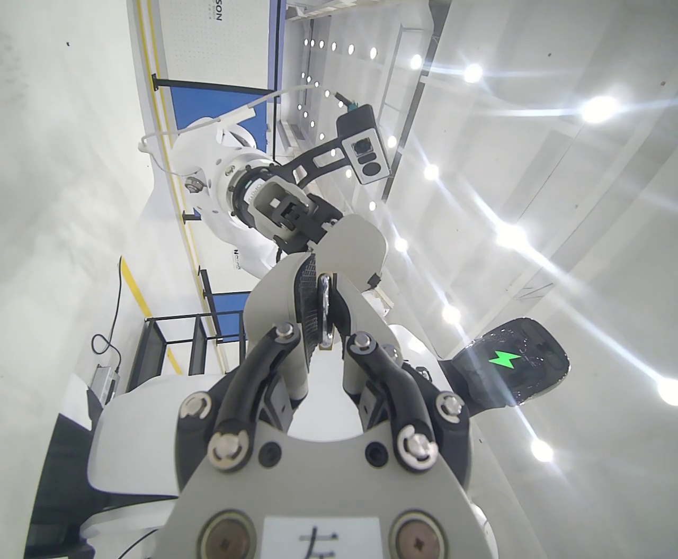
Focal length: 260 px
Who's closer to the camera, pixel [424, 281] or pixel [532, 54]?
I'd say pixel [532, 54].
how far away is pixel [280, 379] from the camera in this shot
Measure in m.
0.09m from the camera.
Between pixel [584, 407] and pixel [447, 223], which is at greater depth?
Pixel [447, 223] lies farther out.
